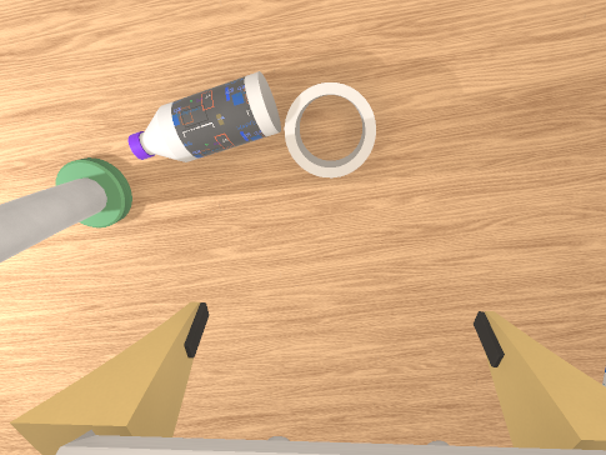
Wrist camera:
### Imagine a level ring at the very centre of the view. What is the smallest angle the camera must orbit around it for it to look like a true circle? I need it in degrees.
~21°

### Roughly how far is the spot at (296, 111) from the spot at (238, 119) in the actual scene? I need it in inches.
~2.4 inches

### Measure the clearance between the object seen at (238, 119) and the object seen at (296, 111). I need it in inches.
~0.3 inches

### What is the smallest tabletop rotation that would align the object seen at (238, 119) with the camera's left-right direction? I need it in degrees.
~18°

